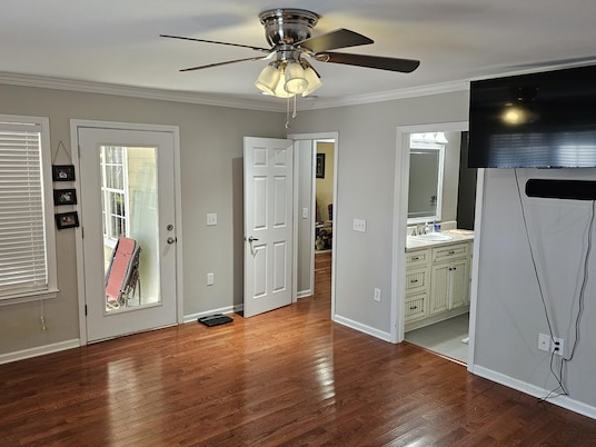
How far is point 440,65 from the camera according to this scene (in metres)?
3.14

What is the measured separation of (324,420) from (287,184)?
9.48ft

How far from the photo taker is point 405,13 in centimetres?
210

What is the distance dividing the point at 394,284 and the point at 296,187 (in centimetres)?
173

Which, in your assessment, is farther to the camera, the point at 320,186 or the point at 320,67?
the point at 320,186

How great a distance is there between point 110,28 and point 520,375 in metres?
3.56

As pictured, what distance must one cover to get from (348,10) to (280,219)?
11.3 ft

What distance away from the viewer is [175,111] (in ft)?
15.3

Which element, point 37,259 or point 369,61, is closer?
point 369,61

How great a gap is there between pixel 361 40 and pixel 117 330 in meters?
3.76

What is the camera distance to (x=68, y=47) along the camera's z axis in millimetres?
2808

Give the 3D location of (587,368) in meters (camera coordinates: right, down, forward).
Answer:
(1.97, 0.99, 3.17)

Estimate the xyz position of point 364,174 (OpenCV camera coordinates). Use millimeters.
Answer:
(644, -480, 4613)

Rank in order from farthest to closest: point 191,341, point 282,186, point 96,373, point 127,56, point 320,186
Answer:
1. point 320,186
2. point 282,186
3. point 191,341
4. point 96,373
5. point 127,56

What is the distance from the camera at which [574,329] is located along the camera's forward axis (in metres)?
3.23

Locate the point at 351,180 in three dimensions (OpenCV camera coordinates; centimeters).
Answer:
(54, -43, 474)

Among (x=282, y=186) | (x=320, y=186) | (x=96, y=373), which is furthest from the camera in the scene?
(x=320, y=186)

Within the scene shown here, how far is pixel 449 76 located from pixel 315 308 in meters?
3.04

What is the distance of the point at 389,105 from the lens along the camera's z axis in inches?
171

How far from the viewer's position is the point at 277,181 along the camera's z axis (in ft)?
17.3

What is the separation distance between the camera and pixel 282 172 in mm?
5302

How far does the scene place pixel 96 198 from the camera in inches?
167

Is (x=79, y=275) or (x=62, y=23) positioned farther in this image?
(x=79, y=275)
